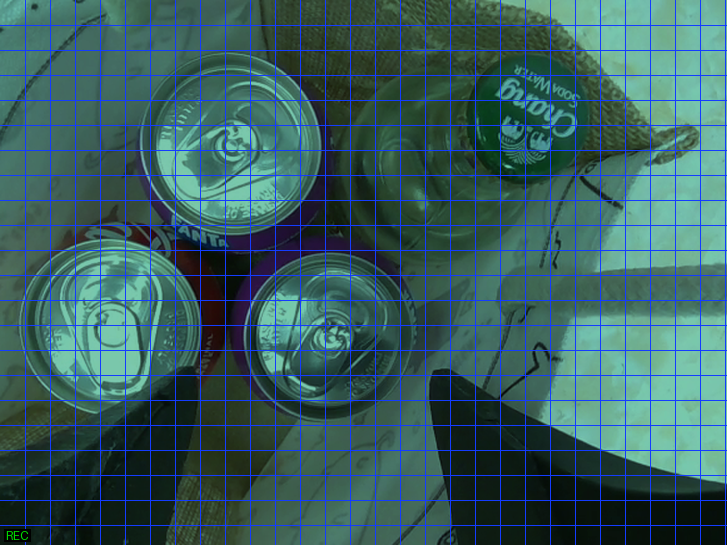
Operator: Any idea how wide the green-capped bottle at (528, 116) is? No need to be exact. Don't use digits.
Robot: two inches
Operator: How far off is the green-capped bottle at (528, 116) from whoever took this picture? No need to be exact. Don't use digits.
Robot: four inches
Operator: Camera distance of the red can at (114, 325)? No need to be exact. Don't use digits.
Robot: six inches
